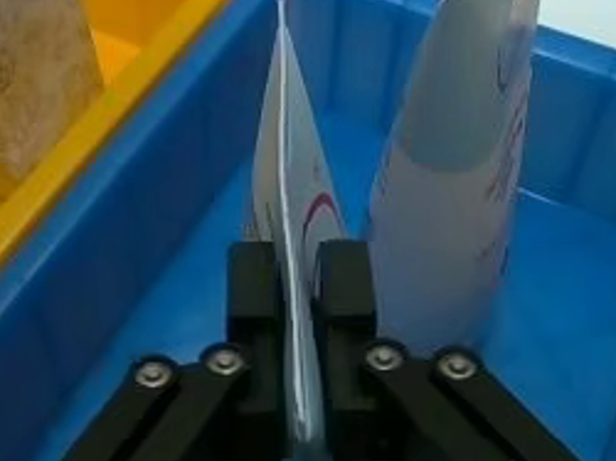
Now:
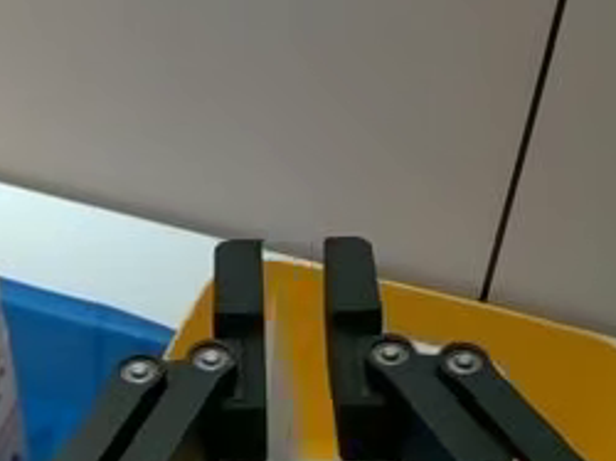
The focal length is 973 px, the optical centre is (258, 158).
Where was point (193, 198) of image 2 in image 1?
out of view
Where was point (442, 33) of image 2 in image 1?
out of view
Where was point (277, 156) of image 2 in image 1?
out of view
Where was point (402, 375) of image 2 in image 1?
on the gripper
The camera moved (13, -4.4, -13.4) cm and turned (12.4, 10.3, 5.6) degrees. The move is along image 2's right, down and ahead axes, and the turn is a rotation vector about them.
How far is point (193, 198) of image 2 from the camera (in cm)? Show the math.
Same point in image 1: out of view, so can't triangulate
Estimated depth ≈ 59.5 cm
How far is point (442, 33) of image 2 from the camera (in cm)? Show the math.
Same point in image 1: out of view, so can't triangulate
Estimated depth ≈ 46.6 cm
